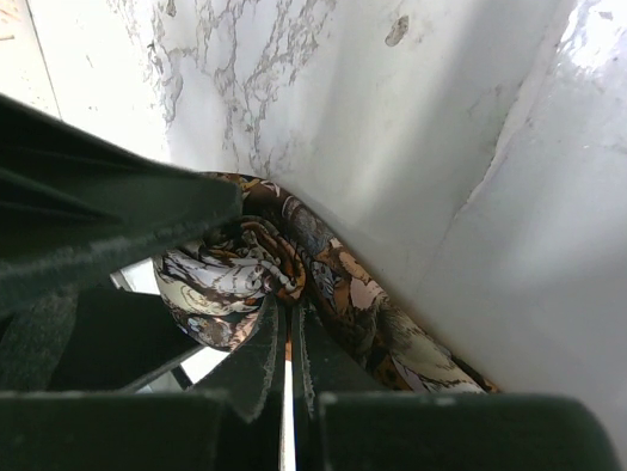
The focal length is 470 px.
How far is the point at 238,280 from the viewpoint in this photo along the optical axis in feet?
0.458

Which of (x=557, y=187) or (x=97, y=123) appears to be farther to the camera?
(x=97, y=123)

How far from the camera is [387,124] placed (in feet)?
0.353

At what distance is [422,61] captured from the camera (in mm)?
94

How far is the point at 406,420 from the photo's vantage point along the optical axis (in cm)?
3.3

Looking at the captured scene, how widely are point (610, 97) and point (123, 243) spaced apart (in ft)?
0.337

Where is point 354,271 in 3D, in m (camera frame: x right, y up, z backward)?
(0.011, -0.010, -0.131)

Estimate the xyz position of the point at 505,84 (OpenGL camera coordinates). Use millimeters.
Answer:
(34, 26, -83)

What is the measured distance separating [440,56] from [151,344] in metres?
0.138

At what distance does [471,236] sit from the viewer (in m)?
0.101

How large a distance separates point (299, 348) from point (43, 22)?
0.330 metres

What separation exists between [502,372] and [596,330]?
0.089 feet

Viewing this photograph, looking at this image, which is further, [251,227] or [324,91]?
[251,227]

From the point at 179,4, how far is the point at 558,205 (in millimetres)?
140

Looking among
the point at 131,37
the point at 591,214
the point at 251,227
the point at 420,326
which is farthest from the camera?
the point at 131,37

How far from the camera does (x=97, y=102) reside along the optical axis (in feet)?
0.931

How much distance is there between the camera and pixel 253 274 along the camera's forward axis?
139mm

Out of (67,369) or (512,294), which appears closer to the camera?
(512,294)

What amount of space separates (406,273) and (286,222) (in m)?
0.045

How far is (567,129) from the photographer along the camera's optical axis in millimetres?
78

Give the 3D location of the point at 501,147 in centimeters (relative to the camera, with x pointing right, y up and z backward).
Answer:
(3.5, 1.6, -8.8)

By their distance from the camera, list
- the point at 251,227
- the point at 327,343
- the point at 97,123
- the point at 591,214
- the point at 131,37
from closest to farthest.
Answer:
the point at 591,214, the point at 327,343, the point at 251,227, the point at 131,37, the point at 97,123

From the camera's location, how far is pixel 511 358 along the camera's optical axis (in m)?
0.104
